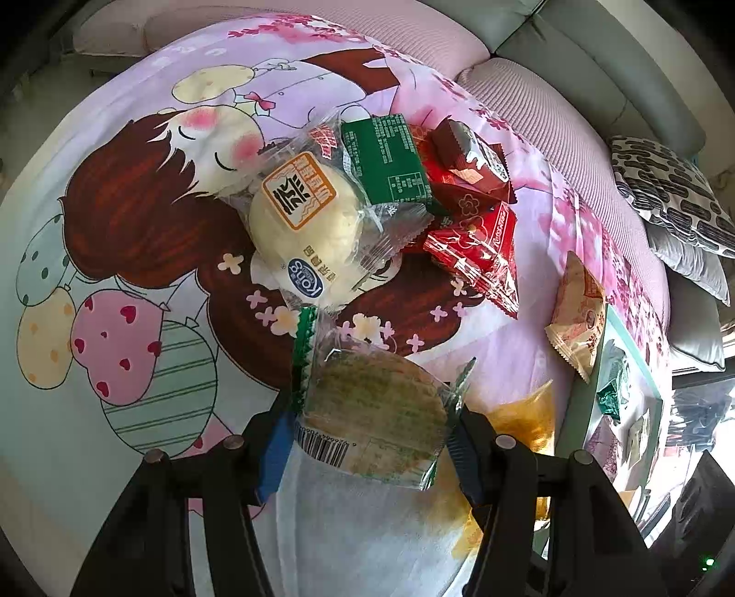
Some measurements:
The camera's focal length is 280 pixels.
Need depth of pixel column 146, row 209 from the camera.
11.6 cm
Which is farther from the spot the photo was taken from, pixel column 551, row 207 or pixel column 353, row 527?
pixel column 551, row 207
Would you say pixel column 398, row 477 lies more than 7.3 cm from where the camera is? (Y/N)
Y
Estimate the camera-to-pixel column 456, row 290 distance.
17.3 cm
